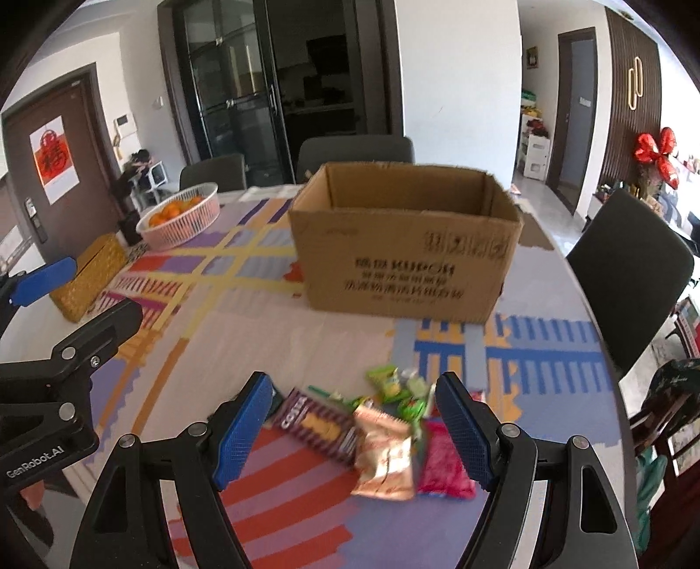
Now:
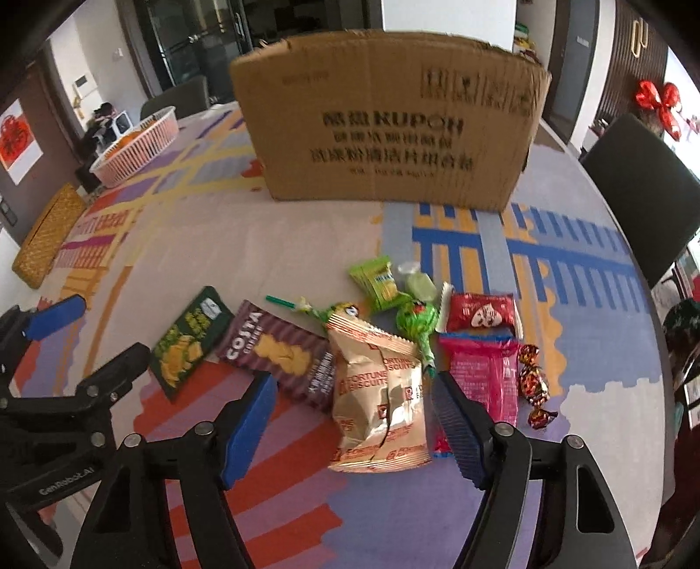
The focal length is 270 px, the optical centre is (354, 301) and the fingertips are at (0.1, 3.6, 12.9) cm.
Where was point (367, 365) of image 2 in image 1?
[377, 436]
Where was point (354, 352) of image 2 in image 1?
[369, 428]
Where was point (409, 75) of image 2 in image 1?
[417, 236]
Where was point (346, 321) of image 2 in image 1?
[365, 409]
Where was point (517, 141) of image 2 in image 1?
[494, 277]
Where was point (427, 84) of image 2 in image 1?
[429, 242]
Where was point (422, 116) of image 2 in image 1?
[425, 263]
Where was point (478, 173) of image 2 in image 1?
[465, 300]
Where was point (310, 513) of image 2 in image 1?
[330, 531]
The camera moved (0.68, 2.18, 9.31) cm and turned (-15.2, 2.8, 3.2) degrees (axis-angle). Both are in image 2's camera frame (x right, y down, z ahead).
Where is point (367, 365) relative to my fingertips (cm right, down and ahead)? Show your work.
Match in image 1: (377, 436)
Lens distortion: too large to triangulate
Depth ≈ 12.5 cm
Right of the camera = (x - centre x) * depth / focal length = (367 - 354) * 12.5 / 270 = 0.6 cm
Down from the camera = (y - centre y) * depth / focal length = (365 - 301) * 12.5 / 270 = 3.0 cm
Offset = (right, down, depth) - fingertips = (0.6, 3.0, 12.5) - (0.1, 3.6, 12.9) = (0.5, -0.6, -0.4) cm
Between the fingers? yes
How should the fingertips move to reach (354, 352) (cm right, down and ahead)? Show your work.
Match in image 1: (369, 428)
Lens distortion: small
Without the rotation = (369, 428) rotated by (15.2, -2.8, -3.2) degrees = (360, 348)
Parallax in x = 360 - 354 = 6 px, too small to triangulate
Depth ≈ 13.0 cm
Right of the camera = (x - centre x) * depth / focal length = (354 - 354) * 13.0 / 270 = 0.0 cm
Down from the camera = (y - centre y) * depth / focal length = (352 - 301) * 13.0 / 270 = 2.5 cm
Offset = (right, down, depth) - fingertips = (0.0, 2.5, 13.0) - (0.1, 3.6, 12.9) = (-0.1, -1.1, 0.1) cm
Between the fingers? maybe
